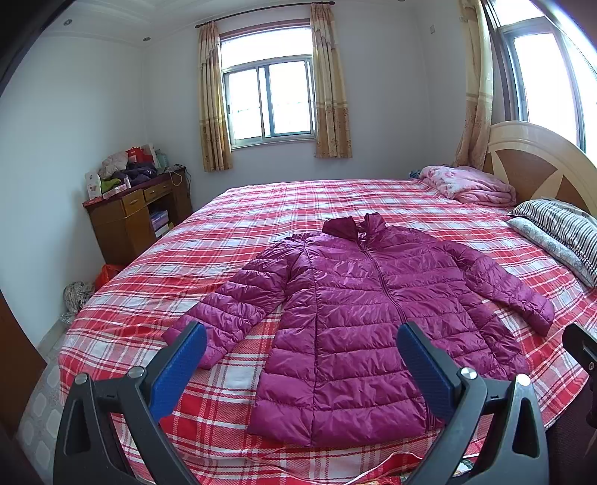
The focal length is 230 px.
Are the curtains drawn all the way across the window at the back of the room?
No, they hang at either side and leave the window uncovered.
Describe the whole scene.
This is a bedroom with pale walls, where a purple quilted jacket is spread out on a bed with a red and white plaid cover. Pillows and a folded pink blanket are near the headboard on the right, and a wooden desk piled with things stands against the wall on the left. Bright windows with yellowish curtains are at the back and on the right, and black gripper fingers with blue pads reach in from the bottom.
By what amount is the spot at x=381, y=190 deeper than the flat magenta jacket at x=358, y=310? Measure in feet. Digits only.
2.9
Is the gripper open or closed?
The gripper is open, with its two blue-padded fingers spread wide apart.
